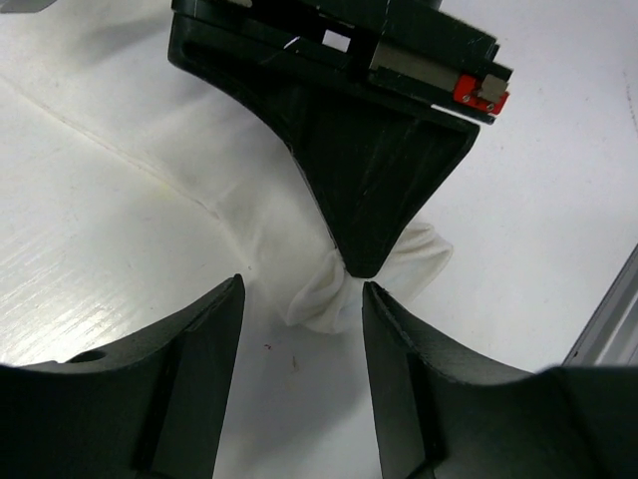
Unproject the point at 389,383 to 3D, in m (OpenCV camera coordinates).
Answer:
(0.017, 0.034, 0.093)

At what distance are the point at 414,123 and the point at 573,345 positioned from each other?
180 mm

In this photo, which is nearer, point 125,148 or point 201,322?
point 201,322

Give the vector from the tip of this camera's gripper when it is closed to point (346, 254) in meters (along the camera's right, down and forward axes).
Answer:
(0.018, -0.012, 0.015)

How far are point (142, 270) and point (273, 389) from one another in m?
0.08

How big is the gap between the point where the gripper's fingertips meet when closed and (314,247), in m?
0.04

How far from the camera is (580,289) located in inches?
9.29

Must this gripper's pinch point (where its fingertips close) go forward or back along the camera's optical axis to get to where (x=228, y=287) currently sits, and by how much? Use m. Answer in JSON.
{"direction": "back", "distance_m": 0.019}

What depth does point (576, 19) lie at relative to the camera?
0.968 ft

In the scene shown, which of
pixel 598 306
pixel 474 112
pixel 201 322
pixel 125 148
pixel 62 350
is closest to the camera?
pixel 201 322

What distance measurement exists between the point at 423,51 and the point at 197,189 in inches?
4.54

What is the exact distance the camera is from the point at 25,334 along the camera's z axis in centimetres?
14.8

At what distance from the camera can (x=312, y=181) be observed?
5.47 inches

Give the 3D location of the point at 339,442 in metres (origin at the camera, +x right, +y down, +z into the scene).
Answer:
(0.010, 0.090, 0.174)

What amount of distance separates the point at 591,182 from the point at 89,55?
1.000ft

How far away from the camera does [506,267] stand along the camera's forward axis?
0.22 m

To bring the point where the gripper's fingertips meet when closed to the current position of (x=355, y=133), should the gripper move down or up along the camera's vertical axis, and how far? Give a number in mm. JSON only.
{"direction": "up", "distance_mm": 54}

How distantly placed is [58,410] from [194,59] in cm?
8.5

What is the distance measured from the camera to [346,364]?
0.598ft

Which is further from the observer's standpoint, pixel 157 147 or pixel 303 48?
pixel 157 147

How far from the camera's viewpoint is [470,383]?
0.04 m

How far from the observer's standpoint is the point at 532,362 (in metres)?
0.21

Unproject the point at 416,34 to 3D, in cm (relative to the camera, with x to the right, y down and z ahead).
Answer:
(2.6, -5.5, 10.3)

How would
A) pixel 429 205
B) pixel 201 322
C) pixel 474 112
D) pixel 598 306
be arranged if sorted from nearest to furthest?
pixel 201 322
pixel 474 112
pixel 429 205
pixel 598 306

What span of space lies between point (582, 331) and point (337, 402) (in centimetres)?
15.8

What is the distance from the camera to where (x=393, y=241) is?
0.540 feet

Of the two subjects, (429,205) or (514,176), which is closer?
(429,205)
